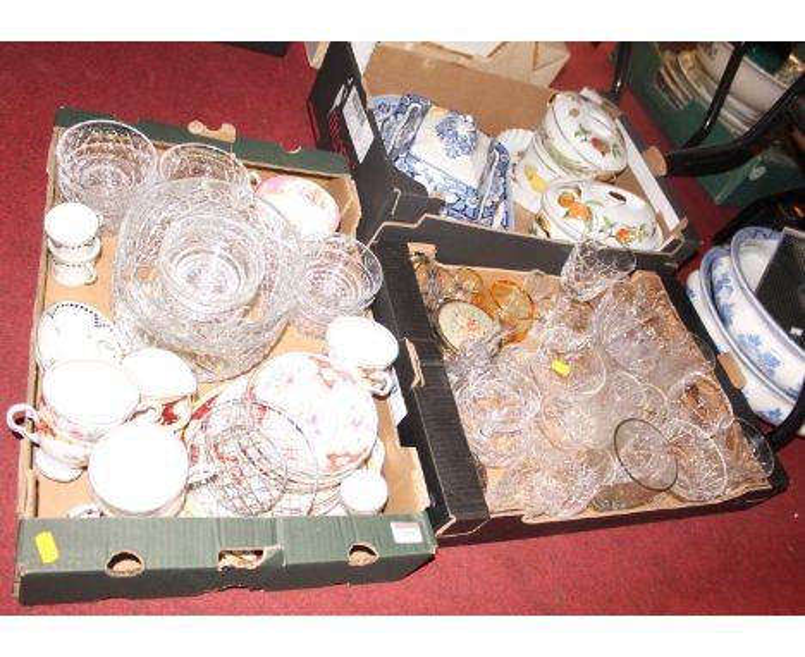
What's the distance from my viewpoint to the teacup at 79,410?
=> approx. 105.5 cm
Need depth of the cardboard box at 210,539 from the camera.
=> approx. 105.5 cm
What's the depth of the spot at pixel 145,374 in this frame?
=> approx. 112.4 cm
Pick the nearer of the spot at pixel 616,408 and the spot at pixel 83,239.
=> the spot at pixel 83,239
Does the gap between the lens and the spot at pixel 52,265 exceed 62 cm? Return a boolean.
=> true
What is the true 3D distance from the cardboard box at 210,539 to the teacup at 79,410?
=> approx. 18.8 cm
